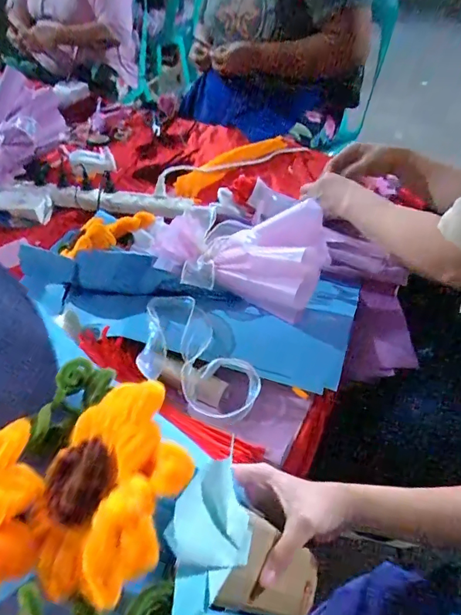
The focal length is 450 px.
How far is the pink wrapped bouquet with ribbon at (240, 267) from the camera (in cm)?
65.8
